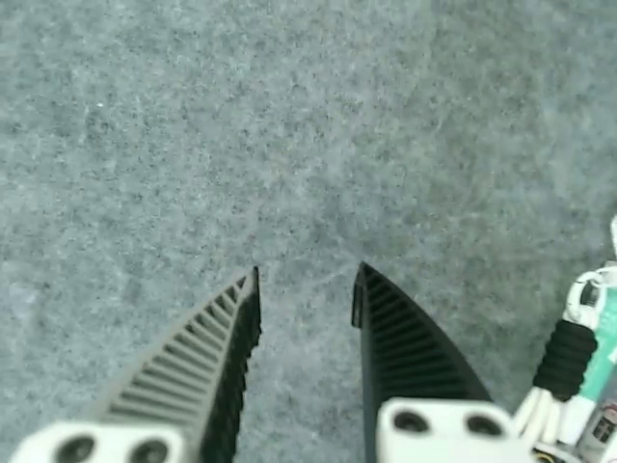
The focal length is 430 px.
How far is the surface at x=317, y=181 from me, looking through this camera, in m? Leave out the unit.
0.180

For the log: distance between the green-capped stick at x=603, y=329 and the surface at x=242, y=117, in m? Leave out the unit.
0.177

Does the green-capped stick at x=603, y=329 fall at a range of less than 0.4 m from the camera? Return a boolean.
True

